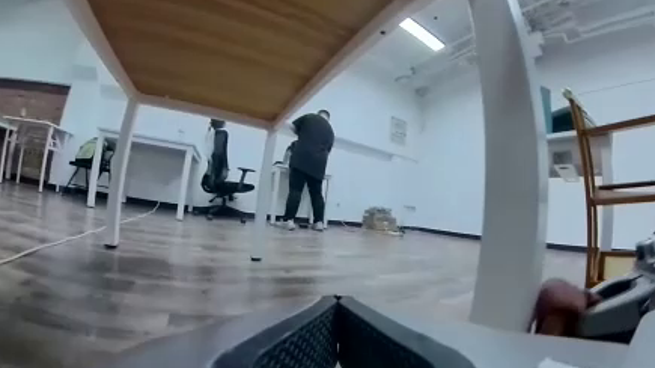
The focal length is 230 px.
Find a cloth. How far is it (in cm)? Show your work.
Position in the image: (315, 133)
Edge pixels: (292, 144), (331, 148)
Size in pixels = √((331 - 292)² + (148 - 144)²) = 39 px
Physical size ≈ 46.4 cm
Depth = focal length × physical size / size in pixels = 230 × 46.4 / 39 = 273.6 cm
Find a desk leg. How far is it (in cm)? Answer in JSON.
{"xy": [258, 243], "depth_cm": 110.8}
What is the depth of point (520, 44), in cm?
16.5
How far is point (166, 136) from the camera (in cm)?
250.0
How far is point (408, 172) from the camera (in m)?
4.528
